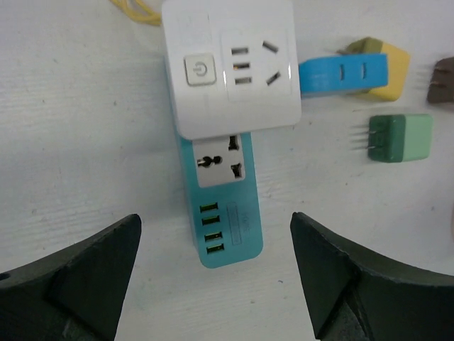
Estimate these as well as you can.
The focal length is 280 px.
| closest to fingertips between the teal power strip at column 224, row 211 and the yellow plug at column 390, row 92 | teal power strip |
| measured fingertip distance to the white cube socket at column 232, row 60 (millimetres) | 79 |
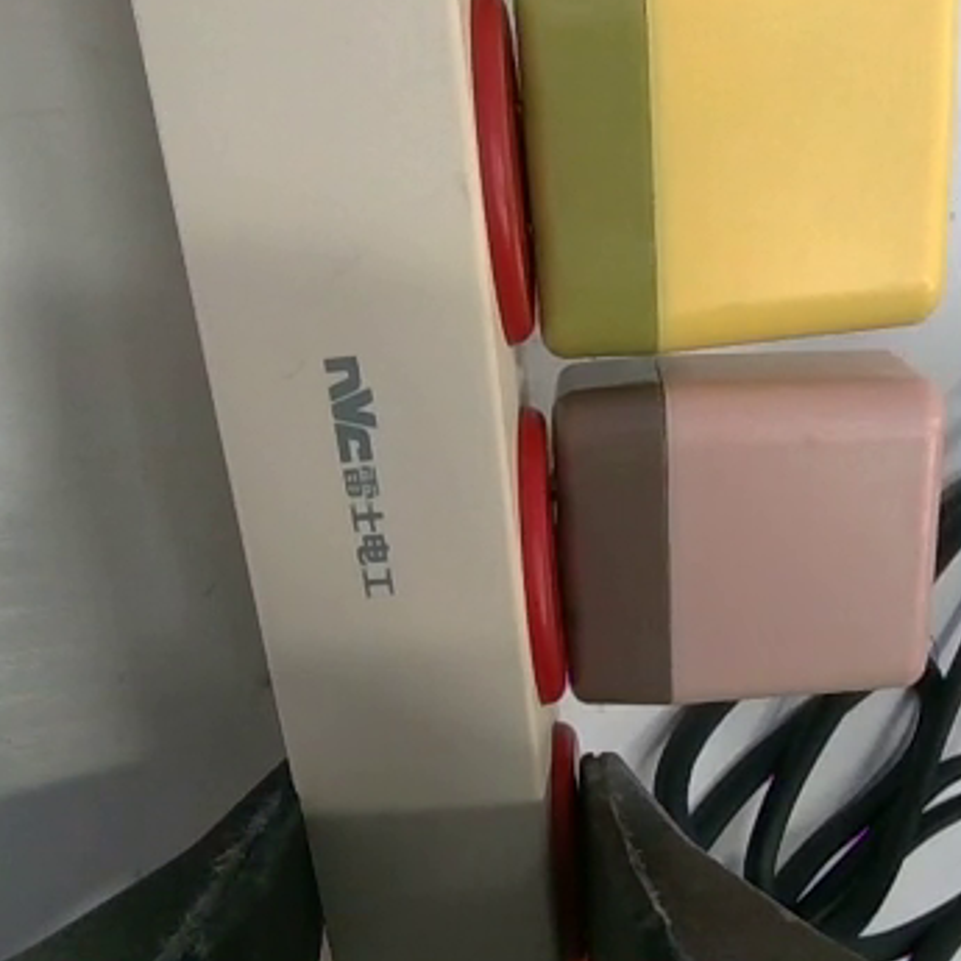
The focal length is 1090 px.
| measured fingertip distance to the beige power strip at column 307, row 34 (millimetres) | 91 |
